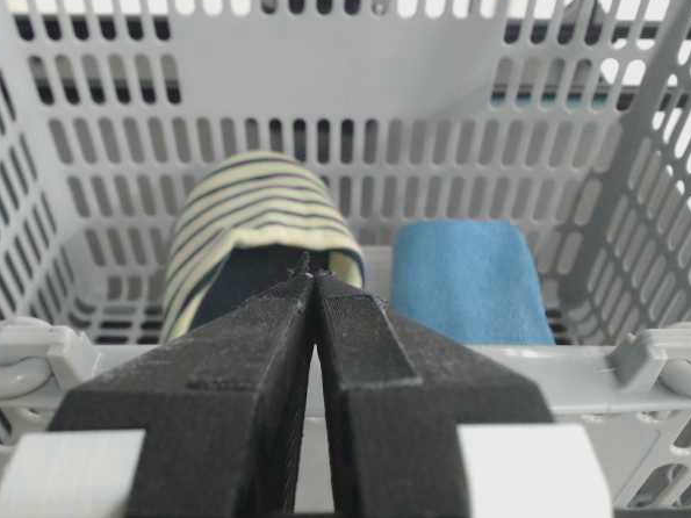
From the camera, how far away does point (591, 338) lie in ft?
1.694

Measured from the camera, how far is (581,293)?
53.7 cm

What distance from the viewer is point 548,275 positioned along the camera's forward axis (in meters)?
0.550

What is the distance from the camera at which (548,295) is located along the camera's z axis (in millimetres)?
550
